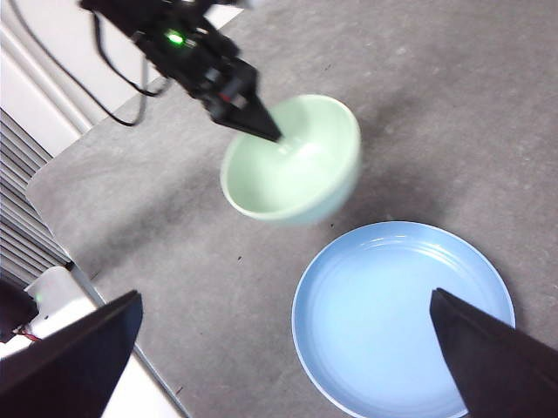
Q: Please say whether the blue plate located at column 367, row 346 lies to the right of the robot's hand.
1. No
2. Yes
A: 2
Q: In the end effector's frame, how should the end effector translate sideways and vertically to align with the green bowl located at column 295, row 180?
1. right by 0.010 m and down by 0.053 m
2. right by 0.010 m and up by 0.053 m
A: 1
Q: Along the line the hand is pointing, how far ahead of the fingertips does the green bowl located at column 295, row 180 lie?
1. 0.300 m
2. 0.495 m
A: 1
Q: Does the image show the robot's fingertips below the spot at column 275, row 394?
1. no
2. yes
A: 1
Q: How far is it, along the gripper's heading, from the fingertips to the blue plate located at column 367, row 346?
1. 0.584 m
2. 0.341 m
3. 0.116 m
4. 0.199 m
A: 4
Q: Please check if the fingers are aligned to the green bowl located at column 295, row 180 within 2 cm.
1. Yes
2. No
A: 2
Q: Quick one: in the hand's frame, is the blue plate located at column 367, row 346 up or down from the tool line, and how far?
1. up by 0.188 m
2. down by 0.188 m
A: 2
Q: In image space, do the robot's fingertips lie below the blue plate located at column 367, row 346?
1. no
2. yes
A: 1
